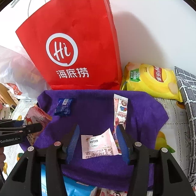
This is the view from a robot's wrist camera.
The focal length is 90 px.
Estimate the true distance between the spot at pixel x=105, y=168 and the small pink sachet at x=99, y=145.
5.2cm

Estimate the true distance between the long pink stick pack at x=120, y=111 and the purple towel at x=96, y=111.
7.0cm

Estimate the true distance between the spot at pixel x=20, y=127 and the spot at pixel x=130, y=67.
30.3cm

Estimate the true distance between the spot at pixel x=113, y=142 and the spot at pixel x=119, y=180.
8.2cm

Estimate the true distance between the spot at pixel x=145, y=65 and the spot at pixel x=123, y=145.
24.4cm

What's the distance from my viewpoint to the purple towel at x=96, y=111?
23.4cm

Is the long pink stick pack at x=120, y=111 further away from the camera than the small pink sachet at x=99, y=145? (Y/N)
Y

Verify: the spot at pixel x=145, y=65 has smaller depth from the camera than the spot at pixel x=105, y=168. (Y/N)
N

